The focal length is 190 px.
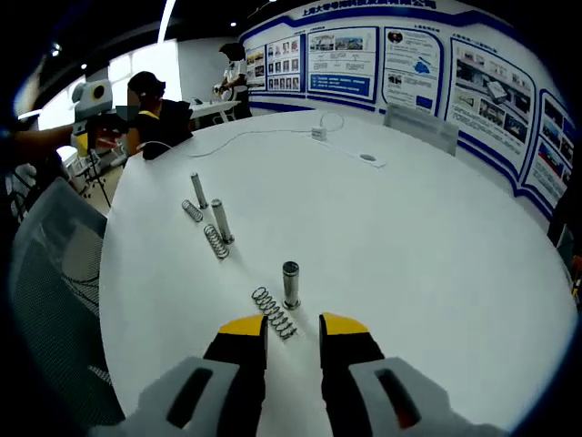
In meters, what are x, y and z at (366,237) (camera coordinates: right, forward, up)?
(0.090, 0.231, -0.015)

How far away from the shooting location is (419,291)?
0.555 feet

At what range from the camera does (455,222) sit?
0.850ft

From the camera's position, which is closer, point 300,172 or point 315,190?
point 315,190

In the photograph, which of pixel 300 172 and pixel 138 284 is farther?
pixel 300 172

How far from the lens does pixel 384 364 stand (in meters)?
0.050

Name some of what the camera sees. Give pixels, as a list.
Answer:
- mesh chair (50,300)

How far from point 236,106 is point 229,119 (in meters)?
0.202

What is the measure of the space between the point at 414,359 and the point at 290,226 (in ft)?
0.686

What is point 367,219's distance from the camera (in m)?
0.258

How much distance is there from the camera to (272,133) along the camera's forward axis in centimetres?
58.2

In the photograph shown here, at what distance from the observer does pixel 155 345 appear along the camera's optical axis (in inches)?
4.64

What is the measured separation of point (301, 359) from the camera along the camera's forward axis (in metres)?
0.127

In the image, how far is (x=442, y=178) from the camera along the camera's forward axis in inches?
15.59

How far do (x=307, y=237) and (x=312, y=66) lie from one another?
3.013m

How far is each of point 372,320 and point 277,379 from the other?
3.84 inches

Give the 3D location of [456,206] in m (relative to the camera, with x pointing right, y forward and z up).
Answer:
(0.345, 0.301, 0.041)
